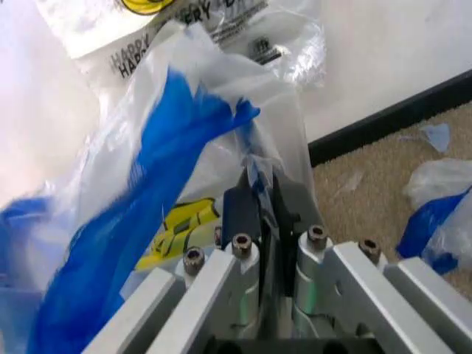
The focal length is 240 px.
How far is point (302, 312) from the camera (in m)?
0.094
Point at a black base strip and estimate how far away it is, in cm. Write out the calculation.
Pixel: (451, 94)
Endpoints: (387, 108), (397, 130)
Apparent size = √((397 - 387)² + (130 - 108)²) = 24 px
Actual size ≈ 4.6 cm
Distance = focal length × actual size / apparent size = 240 × 4.6 / 24 = 46.0 cm
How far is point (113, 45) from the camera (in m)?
0.313
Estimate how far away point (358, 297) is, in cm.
6.6
